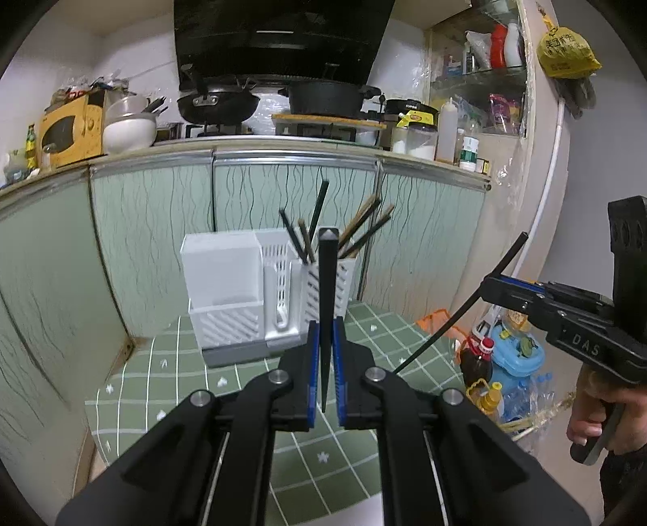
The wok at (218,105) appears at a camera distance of 64 cm.
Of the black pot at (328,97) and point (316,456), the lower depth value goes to point (316,456).
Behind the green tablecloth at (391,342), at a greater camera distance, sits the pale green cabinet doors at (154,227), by 17 cm.
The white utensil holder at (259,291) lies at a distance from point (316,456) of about 23 cm.
